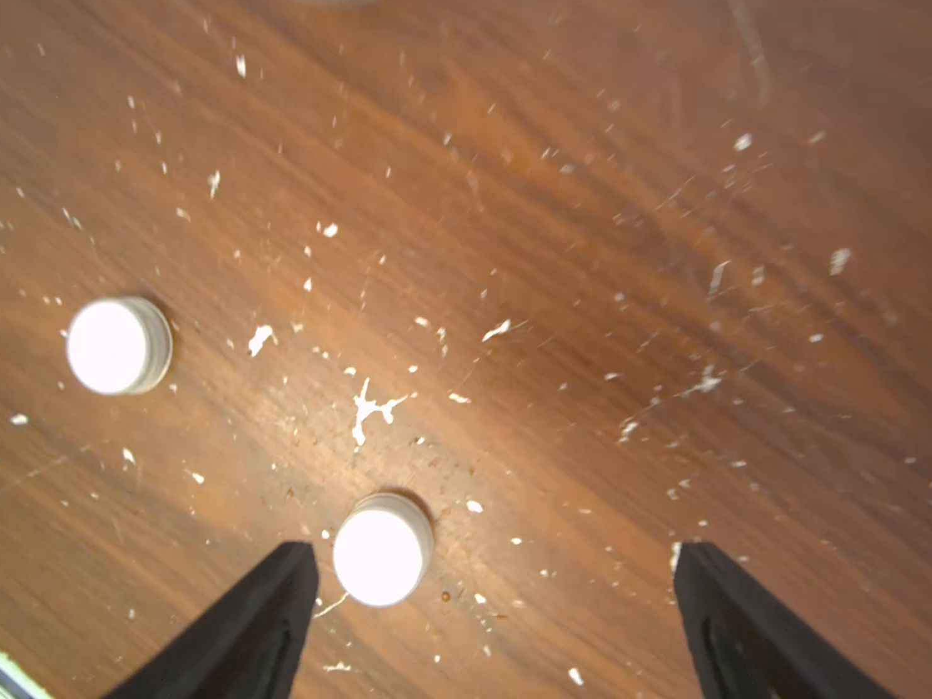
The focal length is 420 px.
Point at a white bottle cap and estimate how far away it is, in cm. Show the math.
Location: (384, 538)
Edges: (341, 525), (423, 573)
Span in pixels = sqrt((423 - 341)**2 + (573 - 525)**2) = 95 px
Physical span ~ 3.9 cm
Depth = focal length * physical span / span in pixels = 420 * 3.9 / 95 = 17.2 cm
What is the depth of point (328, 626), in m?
0.190
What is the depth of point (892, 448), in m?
0.171
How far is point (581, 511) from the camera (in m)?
0.180
